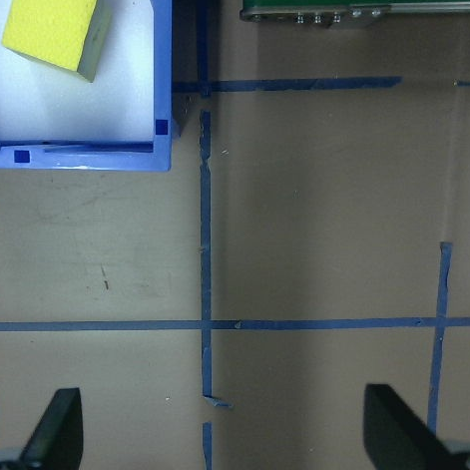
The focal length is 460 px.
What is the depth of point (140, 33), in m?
0.403
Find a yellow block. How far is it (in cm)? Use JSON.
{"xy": [57, 28], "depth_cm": 34.4}
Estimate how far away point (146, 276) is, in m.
0.479
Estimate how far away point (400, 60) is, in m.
0.430
